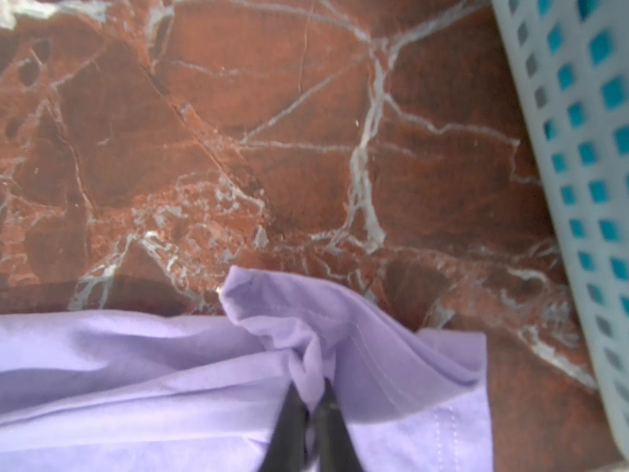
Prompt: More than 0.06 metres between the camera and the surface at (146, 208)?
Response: yep

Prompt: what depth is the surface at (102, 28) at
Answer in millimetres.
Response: 120 millimetres

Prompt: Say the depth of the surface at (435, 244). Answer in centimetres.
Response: 11.4 centimetres

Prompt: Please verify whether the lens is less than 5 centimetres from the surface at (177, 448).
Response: nope

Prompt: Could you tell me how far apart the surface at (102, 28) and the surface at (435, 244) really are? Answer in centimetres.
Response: 17.6 centimetres

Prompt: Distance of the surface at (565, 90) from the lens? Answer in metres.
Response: 0.079 metres

